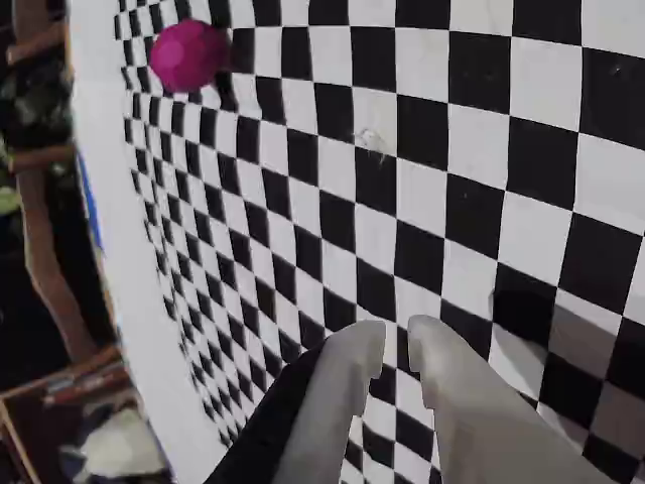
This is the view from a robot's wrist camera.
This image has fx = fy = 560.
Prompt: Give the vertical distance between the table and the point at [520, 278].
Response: 0.0 cm

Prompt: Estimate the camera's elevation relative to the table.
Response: 11.4 cm

